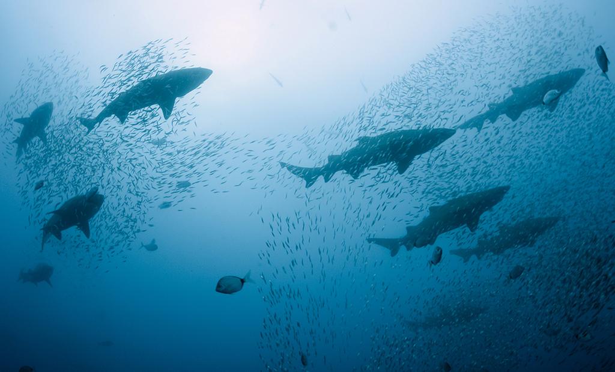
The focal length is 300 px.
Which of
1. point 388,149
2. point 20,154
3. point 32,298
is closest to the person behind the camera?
point 388,149

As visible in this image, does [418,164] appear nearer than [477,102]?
No

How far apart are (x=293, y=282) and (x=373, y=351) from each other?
36498 mm

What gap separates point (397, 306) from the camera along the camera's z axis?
53.1m

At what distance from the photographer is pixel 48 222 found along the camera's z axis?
7863 millimetres

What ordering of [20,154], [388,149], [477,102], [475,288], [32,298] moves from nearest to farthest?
[388,149] → [20,154] → [477,102] → [475,288] → [32,298]

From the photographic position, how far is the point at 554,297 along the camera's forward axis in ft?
40.6

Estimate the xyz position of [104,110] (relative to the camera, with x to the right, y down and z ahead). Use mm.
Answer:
(-4989, -1863, 7371)

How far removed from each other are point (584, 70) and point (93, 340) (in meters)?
63.6

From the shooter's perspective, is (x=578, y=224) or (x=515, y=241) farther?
(x=578, y=224)

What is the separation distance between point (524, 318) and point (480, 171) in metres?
9.64

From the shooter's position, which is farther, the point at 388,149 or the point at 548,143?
the point at 548,143

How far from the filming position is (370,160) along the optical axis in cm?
824

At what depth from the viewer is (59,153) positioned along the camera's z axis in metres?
15.4

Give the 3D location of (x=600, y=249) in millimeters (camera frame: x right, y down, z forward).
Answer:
(9524, 2051, 9742)

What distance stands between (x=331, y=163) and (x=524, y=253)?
15.6 meters

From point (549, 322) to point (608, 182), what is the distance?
1205cm

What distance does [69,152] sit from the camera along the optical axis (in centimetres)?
1564

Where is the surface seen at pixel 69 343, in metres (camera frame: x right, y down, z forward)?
(-33.42, 22.08, 42.03)

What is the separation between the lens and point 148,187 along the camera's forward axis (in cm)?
1456

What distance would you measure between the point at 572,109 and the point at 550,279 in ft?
30.1

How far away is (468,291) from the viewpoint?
71.2ft

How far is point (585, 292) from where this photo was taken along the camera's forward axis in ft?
32.6
